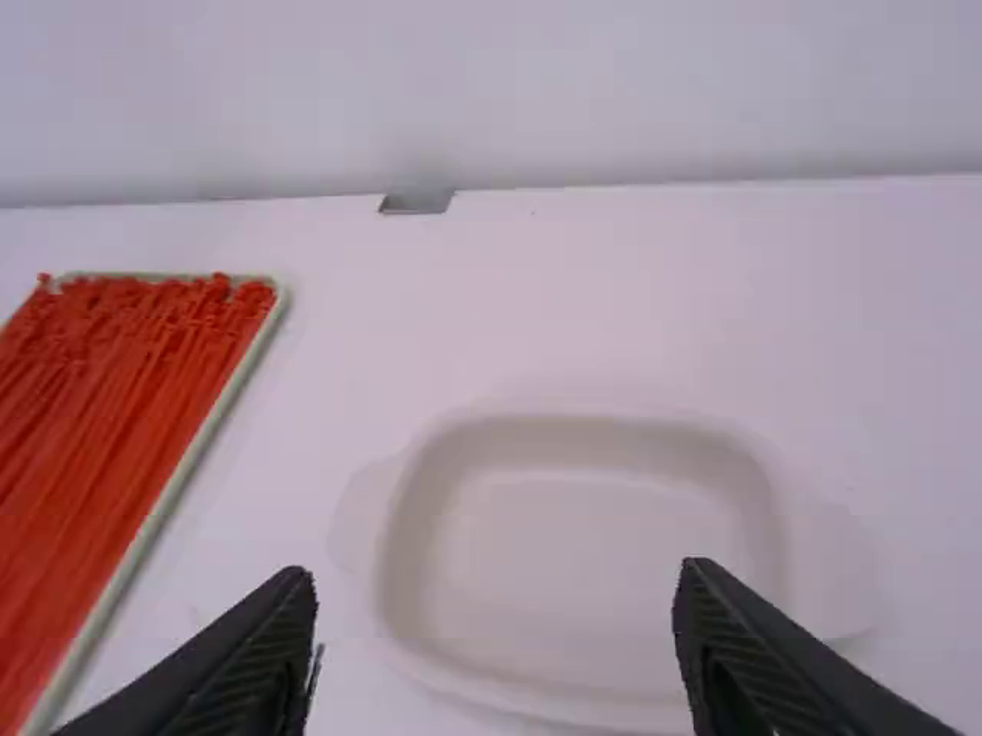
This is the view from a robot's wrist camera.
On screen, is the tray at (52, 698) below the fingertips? Yes.
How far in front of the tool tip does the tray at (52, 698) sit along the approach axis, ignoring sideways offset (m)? 0.132 meters more.
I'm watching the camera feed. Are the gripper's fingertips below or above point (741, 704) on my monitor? In the photo, the gripper's fingertips are above point (741, 704).
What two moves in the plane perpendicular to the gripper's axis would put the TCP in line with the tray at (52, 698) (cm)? You'd move 22.8 centimeters left and 21.1 centimeters down.
